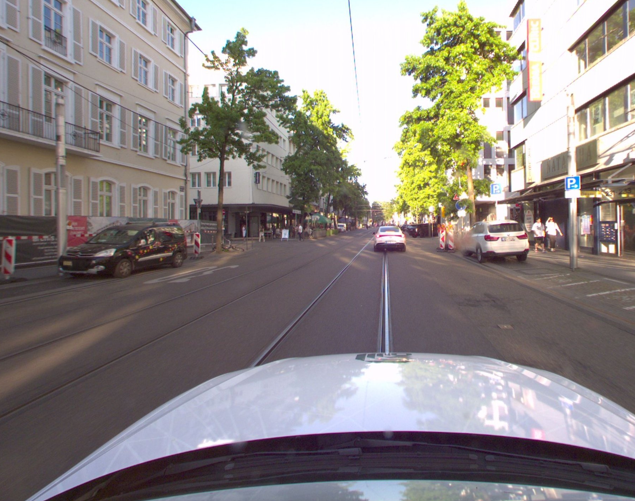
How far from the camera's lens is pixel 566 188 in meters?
9.46

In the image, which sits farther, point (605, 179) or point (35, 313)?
point (605, 179)

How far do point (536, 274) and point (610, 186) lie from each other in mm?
7468

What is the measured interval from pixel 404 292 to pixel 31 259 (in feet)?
47.6

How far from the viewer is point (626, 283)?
724 centimetres

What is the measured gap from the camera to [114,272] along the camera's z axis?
41.0ft

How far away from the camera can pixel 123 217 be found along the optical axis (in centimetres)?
1950

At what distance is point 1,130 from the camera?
13.8 m

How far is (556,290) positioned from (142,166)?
22.0 meters

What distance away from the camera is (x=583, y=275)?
28.3ft

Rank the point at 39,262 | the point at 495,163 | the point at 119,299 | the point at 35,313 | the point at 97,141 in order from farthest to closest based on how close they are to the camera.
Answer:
the point at 495,163
the point at 97,141
the point at 39,262
the point at 119,299
the point at 35,313

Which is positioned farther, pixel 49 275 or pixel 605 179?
pixel 49 275

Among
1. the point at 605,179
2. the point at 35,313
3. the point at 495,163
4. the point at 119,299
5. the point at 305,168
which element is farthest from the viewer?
the point at 305,168

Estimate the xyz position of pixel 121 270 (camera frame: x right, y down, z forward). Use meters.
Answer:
(-6.16, 0.57, 12.67)

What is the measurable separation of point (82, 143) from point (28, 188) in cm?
322

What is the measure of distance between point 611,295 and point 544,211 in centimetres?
1398

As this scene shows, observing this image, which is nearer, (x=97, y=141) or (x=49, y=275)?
(x=49, y=275)

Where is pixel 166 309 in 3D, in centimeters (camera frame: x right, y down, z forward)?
(-271, 106, 715)

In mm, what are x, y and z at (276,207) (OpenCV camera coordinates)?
(-4337, -4957, 40925)

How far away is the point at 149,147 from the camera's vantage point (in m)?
22.4

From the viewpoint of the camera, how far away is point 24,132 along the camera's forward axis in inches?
607

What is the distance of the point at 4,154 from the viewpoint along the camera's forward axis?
582 inches

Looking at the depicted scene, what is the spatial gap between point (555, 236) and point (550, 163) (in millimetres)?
3896
